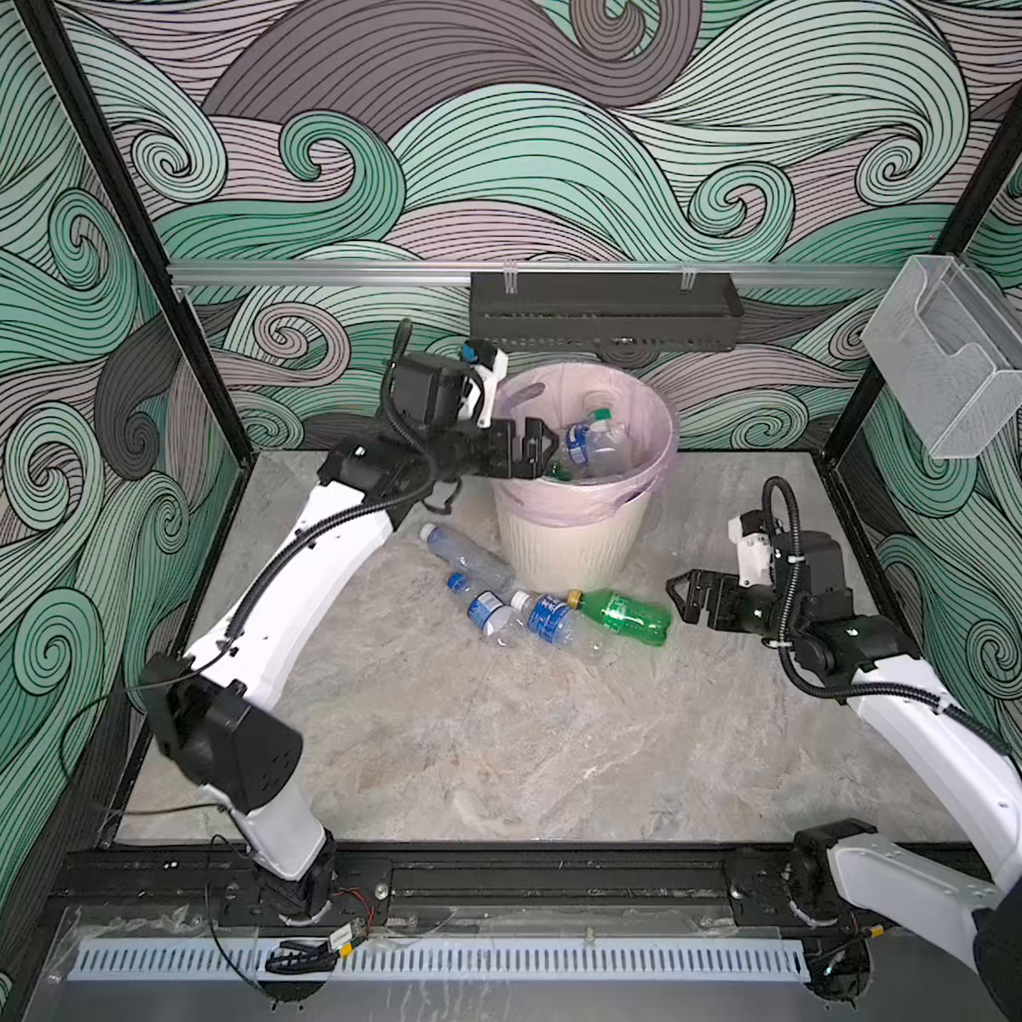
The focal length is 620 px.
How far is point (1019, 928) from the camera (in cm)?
40.3
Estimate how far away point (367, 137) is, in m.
0.834
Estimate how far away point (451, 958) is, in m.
0.712
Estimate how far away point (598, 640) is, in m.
0.907
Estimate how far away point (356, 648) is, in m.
0.973
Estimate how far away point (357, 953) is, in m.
0.712
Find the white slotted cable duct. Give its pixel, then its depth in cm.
(460, 957), 71.1 cm
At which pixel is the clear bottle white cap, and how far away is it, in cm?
(462, 554), 102.5 cm
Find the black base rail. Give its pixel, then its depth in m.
(439, 889), 0.761 m
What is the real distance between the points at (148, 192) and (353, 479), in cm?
68.1
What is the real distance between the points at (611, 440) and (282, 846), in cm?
67.0
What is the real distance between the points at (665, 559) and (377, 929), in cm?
68.4
